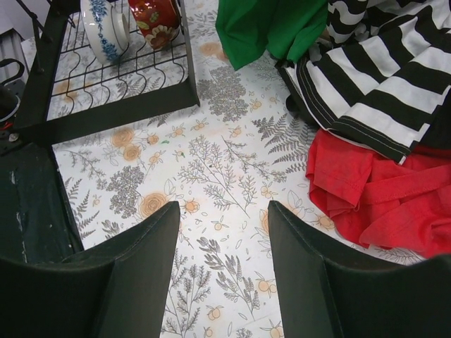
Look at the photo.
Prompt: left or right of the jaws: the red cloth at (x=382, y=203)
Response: Right.

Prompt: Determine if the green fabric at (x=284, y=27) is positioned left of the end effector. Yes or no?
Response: No.

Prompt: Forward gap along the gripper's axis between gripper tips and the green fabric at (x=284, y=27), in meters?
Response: Roughly 0.349 m.

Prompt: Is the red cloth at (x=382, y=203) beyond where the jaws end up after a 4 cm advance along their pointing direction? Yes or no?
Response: Yes.

